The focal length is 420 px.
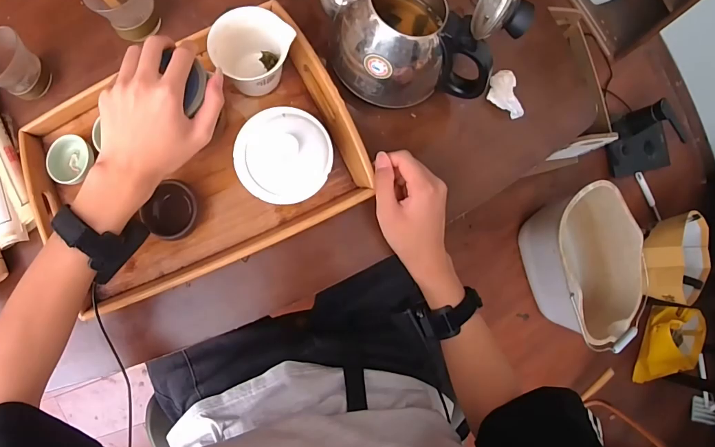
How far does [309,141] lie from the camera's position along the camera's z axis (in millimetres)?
392

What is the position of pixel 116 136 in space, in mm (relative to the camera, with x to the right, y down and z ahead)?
(-193, -71, 297)

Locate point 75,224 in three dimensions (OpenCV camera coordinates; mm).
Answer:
(-219, 4, 279)

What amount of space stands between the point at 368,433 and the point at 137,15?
535 millimetres

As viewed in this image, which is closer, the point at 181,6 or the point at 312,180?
the point at 312,180

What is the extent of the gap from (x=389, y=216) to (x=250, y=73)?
220mm

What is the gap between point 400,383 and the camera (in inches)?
19.50

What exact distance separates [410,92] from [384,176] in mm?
101

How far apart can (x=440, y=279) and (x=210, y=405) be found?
32.4cm

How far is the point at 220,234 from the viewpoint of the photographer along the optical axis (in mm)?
436

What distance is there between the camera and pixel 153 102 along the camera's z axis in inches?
11.50

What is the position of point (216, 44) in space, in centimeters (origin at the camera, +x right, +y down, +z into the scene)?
(-13.2, -17.8, 37.5)

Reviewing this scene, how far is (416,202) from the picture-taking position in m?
0.418

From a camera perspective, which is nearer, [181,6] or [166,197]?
[166,197]

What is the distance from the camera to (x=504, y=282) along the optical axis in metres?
1.162

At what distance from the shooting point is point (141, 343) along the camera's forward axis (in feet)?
1.405

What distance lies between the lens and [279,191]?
389mm

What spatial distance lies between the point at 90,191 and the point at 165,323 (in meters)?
0.200

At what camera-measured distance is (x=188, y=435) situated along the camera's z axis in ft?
1.590

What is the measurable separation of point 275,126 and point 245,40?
11.4 centimetres
